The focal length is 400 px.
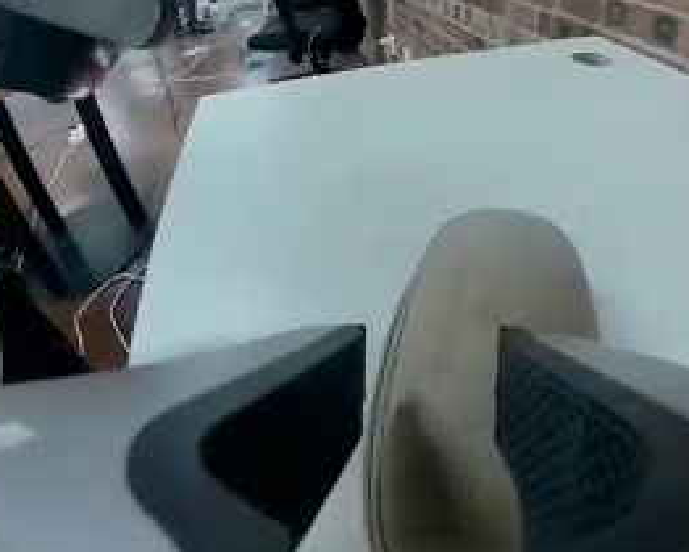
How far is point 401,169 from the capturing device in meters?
0.300

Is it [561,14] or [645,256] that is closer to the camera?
[645,256]

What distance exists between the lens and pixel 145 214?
1.606m

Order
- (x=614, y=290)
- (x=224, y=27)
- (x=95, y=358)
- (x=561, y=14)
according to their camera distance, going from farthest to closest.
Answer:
(x=224, y=27) > (x=95, y=358) > (x=561, y=14) > (x=614, y=290)

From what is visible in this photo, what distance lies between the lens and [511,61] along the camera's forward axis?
1.375 ft

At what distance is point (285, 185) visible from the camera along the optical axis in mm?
306

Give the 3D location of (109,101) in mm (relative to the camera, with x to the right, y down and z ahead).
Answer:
(-1739, -1111, 2551)

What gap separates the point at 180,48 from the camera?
318.6cm

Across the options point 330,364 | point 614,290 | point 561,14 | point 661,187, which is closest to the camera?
point 330,364

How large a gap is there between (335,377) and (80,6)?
14.5 cm

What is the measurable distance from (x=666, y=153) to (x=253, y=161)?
1.180 feet

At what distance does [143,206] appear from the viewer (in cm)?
165.4

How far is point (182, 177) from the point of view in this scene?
334mm

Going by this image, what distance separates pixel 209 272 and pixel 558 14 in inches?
27.23

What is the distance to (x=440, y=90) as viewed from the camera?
385 mm

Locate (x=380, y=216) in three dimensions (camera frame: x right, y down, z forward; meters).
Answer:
(0.023, -0.039, 0.268)

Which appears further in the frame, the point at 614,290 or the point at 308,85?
the point at 308,85

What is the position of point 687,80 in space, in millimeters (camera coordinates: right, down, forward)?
(416, -211, 327)

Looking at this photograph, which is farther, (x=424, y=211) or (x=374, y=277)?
(x=424, y=211)

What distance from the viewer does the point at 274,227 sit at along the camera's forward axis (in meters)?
0.275

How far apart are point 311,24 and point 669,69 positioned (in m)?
1.664

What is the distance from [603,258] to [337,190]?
189 millimetres

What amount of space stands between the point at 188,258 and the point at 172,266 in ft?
0.037
